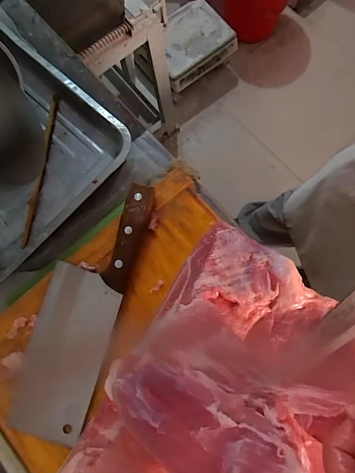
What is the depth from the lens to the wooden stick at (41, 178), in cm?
45.6
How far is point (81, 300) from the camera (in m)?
0.354
